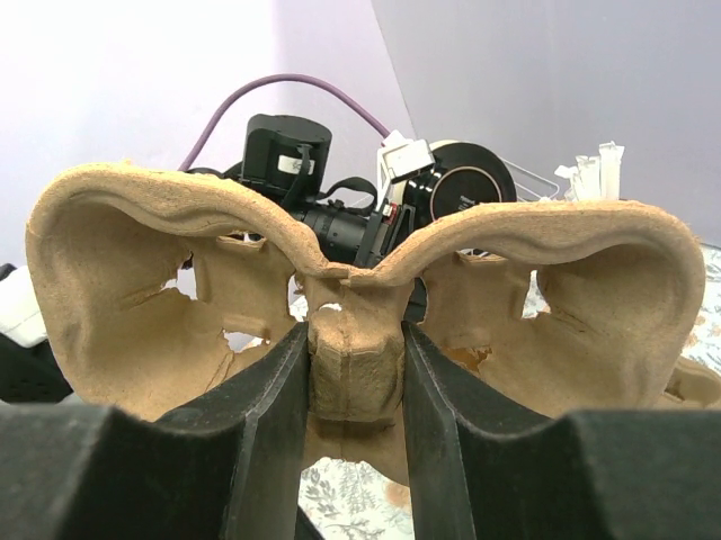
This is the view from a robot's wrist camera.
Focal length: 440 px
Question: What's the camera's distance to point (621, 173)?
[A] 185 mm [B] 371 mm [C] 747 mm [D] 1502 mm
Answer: [C]

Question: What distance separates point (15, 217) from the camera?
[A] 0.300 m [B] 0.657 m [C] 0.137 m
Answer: [B]

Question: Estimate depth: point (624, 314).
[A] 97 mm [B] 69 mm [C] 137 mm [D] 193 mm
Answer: [C]

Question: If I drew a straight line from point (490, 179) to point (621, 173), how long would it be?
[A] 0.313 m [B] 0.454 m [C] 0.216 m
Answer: [C]

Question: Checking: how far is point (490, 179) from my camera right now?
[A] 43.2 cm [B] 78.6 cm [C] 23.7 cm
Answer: [B]

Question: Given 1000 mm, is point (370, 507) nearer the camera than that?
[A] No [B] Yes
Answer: [B]

